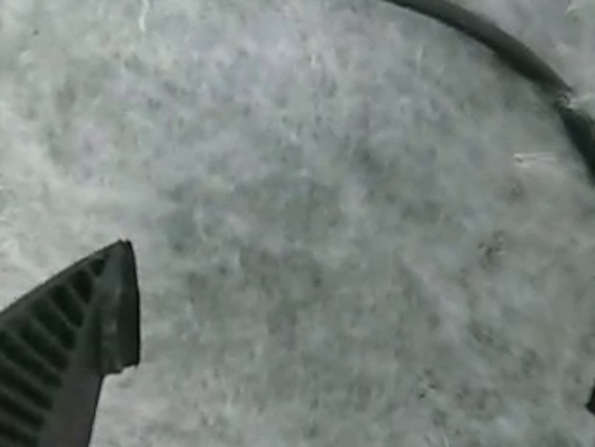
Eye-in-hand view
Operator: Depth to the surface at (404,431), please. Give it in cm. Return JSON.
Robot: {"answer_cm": 15.9}
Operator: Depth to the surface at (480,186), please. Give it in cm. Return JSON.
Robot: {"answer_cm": 15.6}
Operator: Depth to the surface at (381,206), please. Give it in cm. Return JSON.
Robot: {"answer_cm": 15.2}
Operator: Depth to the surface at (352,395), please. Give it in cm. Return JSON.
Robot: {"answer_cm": 15.6}
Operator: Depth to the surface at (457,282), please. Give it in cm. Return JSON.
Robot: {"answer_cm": 15.8}
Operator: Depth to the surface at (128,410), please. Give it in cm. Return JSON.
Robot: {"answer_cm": 14.6}
